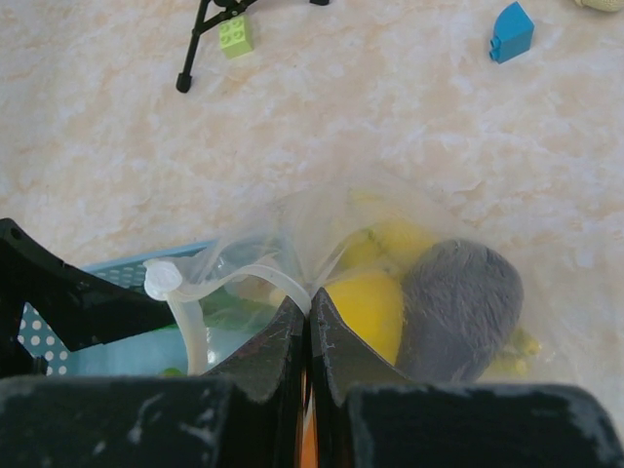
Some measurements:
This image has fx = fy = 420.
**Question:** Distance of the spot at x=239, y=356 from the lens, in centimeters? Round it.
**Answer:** 9

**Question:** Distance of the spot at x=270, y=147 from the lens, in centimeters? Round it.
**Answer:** 45

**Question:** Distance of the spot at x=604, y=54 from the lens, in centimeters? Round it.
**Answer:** 36

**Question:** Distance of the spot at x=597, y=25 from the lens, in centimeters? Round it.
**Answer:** 37

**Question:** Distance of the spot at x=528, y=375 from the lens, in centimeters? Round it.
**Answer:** 32

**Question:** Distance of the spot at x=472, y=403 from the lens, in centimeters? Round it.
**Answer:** 3

